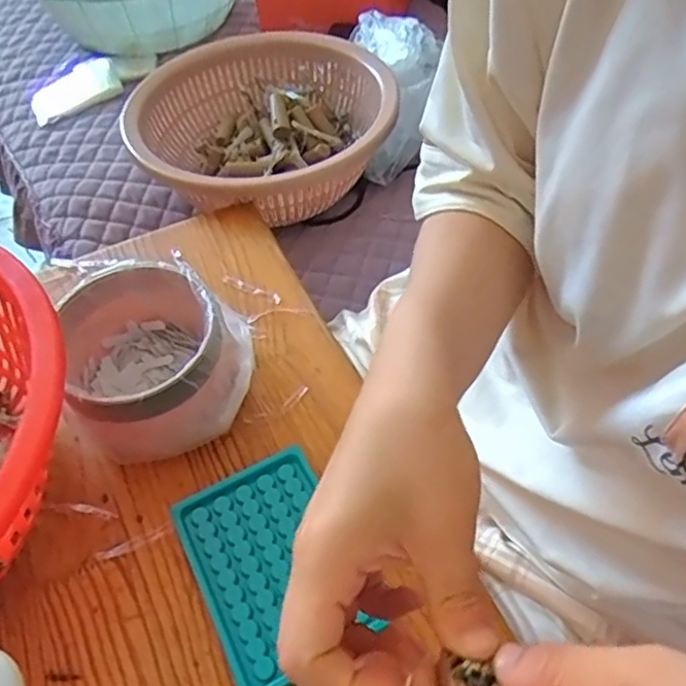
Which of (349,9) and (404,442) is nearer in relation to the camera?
(404,442)

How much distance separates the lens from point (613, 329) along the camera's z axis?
29.9 cm

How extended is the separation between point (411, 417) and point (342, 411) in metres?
0.247

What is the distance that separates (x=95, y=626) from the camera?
1.292ft

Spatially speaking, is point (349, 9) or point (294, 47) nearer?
point (294, 47)

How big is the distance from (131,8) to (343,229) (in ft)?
1.361

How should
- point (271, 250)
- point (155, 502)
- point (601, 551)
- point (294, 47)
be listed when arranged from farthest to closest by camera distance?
point (294, 47) → point (271, 250) → point (155, 502) → point (601, 551)

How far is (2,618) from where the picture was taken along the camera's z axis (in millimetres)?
397

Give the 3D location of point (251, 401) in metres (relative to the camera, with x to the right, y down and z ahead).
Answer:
(-0.067, 0.043, 0.478)

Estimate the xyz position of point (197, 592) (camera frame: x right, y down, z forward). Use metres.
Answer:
(-0.092, 0.157, 0.407)

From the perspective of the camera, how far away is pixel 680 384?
267 mm

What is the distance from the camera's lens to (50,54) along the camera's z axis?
0.931 metres

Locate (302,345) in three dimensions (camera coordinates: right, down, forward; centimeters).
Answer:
(-3.2, 0.2, 51.6)

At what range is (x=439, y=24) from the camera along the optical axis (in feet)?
3.148

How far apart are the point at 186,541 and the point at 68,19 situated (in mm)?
751

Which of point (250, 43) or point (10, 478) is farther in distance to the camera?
point (250, 43)

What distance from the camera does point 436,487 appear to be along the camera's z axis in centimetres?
22.6

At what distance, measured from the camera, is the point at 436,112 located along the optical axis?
0.363 meters

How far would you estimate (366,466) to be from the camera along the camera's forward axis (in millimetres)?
231

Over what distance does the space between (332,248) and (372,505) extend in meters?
0.502

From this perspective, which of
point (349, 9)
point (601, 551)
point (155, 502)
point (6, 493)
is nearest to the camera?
point (6, 493)

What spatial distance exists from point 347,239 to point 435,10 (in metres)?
0.460
